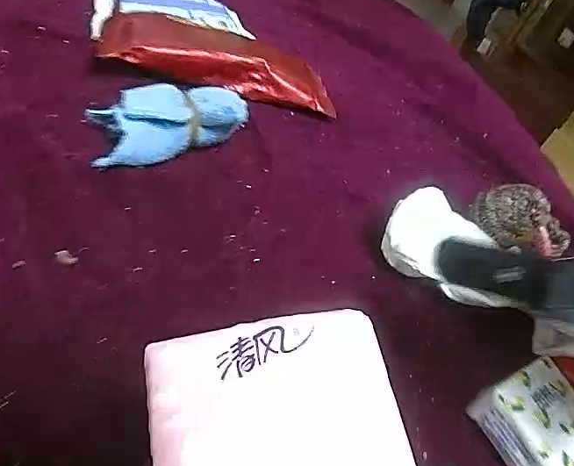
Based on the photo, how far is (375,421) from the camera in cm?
10.6

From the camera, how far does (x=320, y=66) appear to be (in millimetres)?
448

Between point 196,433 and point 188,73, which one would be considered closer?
point 196,433

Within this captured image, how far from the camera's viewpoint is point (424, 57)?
575mm

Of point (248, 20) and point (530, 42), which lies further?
point (530, 42)

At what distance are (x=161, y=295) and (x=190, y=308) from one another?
0.043 ft

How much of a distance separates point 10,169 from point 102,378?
4.71 inches

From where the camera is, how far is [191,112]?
275 millimetres

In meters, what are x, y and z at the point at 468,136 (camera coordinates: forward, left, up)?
(0.460, -0.160, 0.090)

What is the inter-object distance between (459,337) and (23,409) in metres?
0.208

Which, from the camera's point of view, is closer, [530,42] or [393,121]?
[393,121]

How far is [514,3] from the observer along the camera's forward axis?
110.00 inches

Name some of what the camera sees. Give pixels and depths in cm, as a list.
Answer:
- shiny red foil pouch (219, 68): 34.4 cm
- blue-and-white packet (168, 10): 39.0 cm

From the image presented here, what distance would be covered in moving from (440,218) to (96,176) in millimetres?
170

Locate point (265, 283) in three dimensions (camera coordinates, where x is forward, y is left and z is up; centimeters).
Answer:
(24.1, 1.0, -2.3)

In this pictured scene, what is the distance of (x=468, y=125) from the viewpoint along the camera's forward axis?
0.482m

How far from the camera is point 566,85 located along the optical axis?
9.290ft

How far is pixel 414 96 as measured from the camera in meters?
0.480
